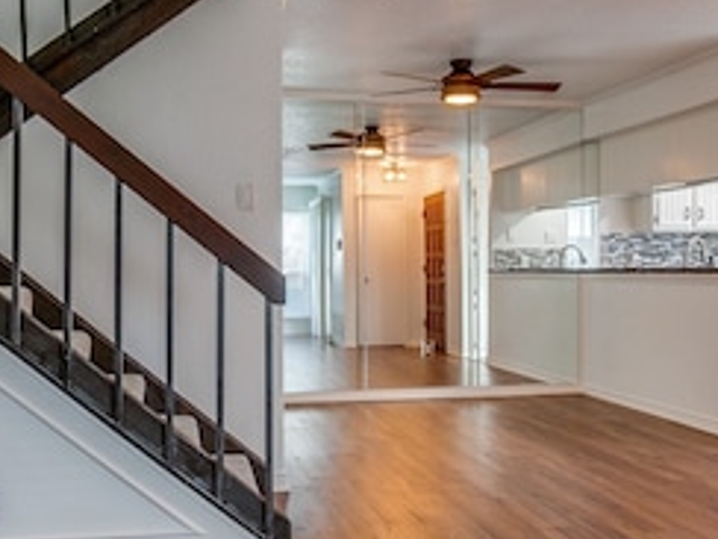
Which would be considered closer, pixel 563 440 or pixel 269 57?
pixel 269 57

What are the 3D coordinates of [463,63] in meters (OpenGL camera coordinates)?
(0.65, 1.30, -5.41)

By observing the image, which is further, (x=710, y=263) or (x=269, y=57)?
(x=710, y=263)

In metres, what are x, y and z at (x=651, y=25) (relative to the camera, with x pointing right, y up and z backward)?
(1.62, 1.36, -4.82)

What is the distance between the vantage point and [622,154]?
6.50 meters

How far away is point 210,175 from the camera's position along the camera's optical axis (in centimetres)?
401

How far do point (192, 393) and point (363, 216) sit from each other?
428 cm

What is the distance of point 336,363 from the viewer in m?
8.54

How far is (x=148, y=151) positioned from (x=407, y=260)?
5928mm

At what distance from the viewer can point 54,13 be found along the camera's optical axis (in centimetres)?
421

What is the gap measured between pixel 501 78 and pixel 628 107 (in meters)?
1.27

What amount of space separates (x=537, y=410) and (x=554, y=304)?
134 cm

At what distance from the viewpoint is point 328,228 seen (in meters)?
11.4

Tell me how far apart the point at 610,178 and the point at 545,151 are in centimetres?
89

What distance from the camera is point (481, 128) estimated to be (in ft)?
25.2

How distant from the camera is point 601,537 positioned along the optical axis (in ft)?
11.0

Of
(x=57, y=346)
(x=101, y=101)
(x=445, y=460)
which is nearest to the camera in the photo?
(x=57, y=346)

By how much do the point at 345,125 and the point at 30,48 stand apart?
12.4ft

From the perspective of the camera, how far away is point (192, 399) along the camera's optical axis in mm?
3988

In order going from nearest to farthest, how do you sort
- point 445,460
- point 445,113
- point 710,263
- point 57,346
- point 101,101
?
point 57,346
point 101,101
point 445,460
point 710,263
point 445,113

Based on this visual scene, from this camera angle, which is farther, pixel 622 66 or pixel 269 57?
pixel 622 66

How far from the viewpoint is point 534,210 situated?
24.9ft

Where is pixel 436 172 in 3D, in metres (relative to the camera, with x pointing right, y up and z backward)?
(0.82, 1.04, -9.15)
